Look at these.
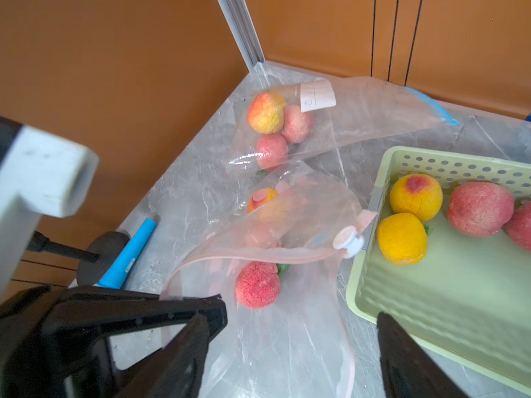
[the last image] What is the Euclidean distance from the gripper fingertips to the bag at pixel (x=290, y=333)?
0.260 m.

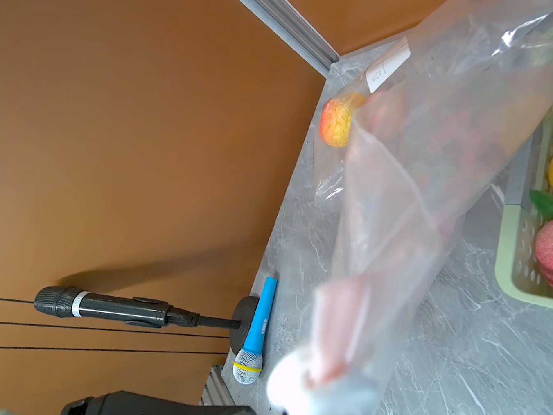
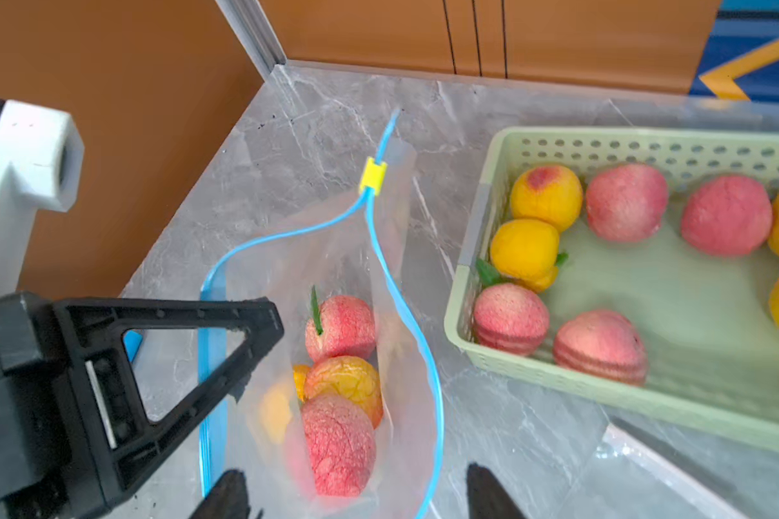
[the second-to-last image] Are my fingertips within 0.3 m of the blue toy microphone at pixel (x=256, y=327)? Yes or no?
No.

